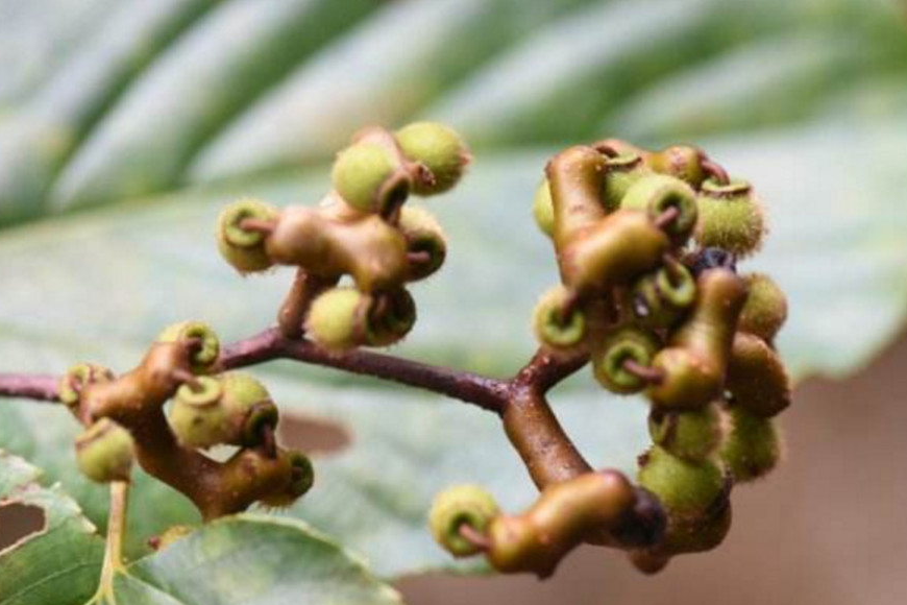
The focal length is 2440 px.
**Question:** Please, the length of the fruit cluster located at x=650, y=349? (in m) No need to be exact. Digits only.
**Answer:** 0.05

